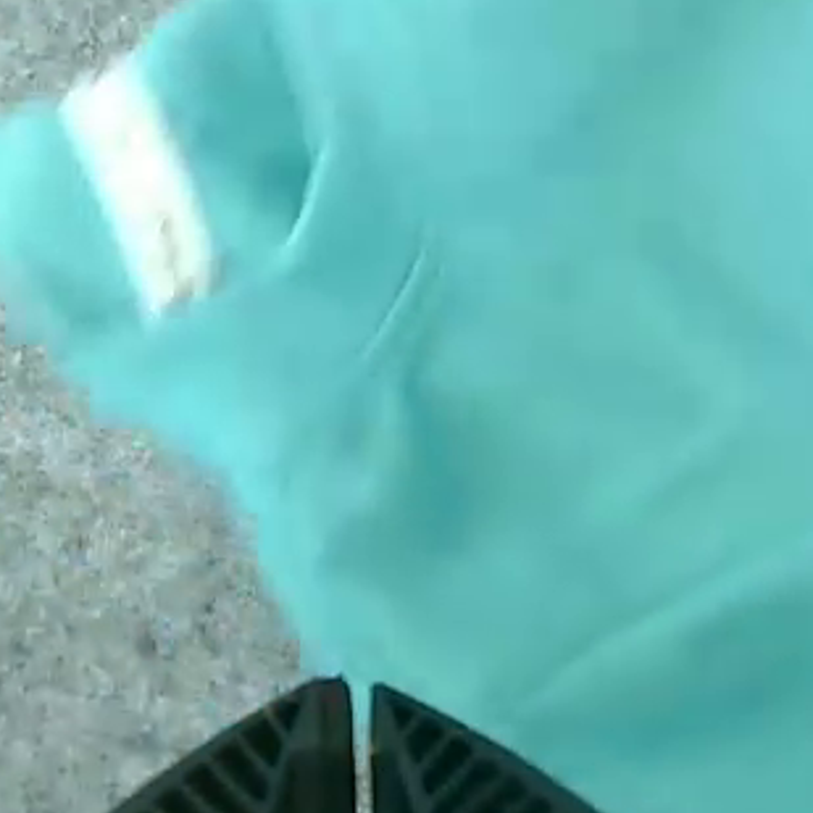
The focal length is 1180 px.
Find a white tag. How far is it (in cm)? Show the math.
Location: (143, 196)
Opposite edges: (99, 203), (186, 166)
Apparent size = sqrt((186 - 99)^2 + (203 - 166)^2) = 95 px
Actual size ≈ 1.5 cm
Distance from the camera = focal length * actual size / apparent size = 1180 * 1.5 / 95 = 18.6 cm
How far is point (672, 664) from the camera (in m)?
0.161
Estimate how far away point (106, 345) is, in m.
0.192
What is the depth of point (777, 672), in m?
0.159
